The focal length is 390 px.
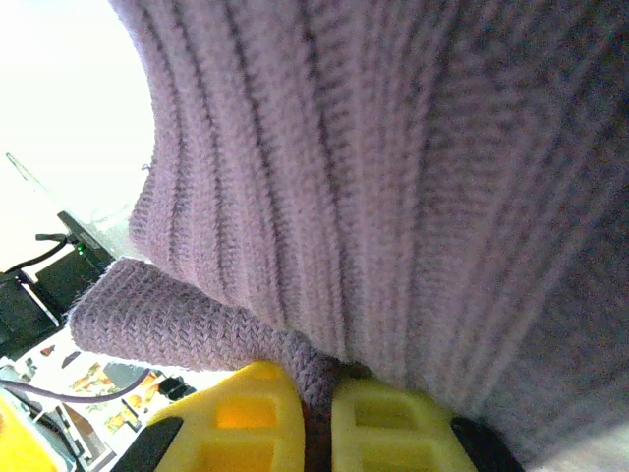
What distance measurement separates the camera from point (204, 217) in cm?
6.4

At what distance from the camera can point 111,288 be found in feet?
0.327

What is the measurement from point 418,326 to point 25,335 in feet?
1.469

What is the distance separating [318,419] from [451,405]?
2.4 centimetres

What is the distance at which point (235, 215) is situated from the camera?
6.1cm

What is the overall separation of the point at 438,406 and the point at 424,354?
0.013 m

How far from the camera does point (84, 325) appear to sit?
0.313 feet

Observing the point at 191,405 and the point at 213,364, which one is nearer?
the point at 191,405

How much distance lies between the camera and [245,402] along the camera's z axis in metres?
0.071

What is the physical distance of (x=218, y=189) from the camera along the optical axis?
6.0 centimetres

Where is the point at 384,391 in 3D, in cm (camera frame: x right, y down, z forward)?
(1.3, 2.9, 7.2)

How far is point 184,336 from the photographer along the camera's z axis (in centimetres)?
8.9

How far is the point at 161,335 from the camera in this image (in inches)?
3.54

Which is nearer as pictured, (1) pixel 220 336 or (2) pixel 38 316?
(1) pixel 220 336

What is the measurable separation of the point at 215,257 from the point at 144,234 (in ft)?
0.058

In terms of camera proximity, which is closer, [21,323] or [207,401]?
[207,401]

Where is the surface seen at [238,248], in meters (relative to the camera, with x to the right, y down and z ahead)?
(-0.012, 0.002, 0.064)

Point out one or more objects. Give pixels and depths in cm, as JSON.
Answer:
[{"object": "purple sock", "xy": [393, 177], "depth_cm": 4.6}]
